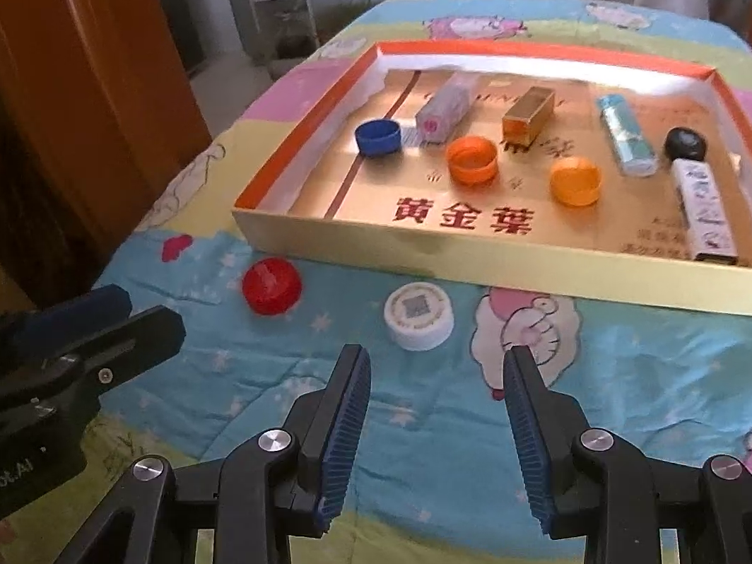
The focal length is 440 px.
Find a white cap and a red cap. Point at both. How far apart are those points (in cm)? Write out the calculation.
White cap: at (419, 315), depth ≈ 18.3 cm
Red cap: at (270, 285), depth ≈ 20.2 cm
Gap across the image ≈ 7.5 cm
Depth gap = 20.2 - 18.3 = 1.9 cm
Total distance = √(gap across the image² + depth gap²) = √(7.5² + 1.9²) = 7.7 cm
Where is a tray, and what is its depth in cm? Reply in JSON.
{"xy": [519, 279], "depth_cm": 19.3}
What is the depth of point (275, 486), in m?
0.068
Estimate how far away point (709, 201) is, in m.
0.210
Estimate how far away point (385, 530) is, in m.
0.131
